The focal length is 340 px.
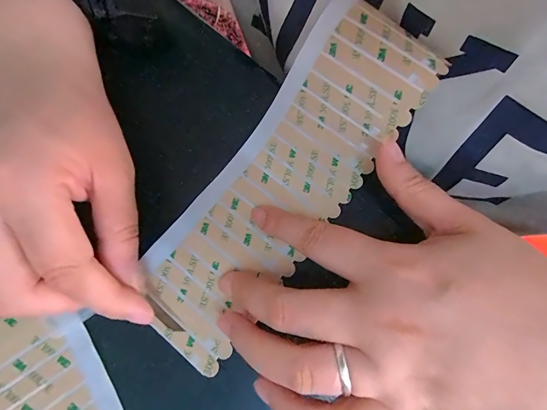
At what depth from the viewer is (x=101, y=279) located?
146 mm

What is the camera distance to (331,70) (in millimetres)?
187

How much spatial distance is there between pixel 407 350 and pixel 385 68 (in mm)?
137

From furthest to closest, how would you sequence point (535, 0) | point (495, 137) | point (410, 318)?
1. point (495, 137)
2. point (535, 0)
3. point (410, 318)

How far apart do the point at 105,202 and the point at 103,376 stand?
91 millimetres

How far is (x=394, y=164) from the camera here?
0.17m

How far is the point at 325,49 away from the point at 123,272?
0.16m

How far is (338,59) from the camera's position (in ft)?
0.60

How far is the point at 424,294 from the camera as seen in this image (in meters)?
0.13

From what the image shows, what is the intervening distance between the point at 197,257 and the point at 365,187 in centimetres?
10.6

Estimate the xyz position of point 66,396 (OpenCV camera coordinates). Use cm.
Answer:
(-10.6, 9.8, 17.4)

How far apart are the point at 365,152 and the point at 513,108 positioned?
7.6 cm

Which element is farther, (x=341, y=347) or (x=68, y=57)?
(x=68, y=57)

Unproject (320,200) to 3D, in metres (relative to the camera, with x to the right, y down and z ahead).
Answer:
(0.028, -0.003, 0.200)

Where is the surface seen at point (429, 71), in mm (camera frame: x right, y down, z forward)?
(81, -69, 174)

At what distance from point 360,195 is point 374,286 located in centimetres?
7.2

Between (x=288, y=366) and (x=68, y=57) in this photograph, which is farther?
(x=68, y=57)

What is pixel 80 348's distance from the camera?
0.589 ft

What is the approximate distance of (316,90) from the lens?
194 mm

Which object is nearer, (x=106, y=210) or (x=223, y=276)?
(x=106, y=210)

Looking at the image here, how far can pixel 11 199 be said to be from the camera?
0.421ft

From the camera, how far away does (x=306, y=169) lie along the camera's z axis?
0.666ft

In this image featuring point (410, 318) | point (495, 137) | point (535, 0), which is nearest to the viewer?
point (410, 318)
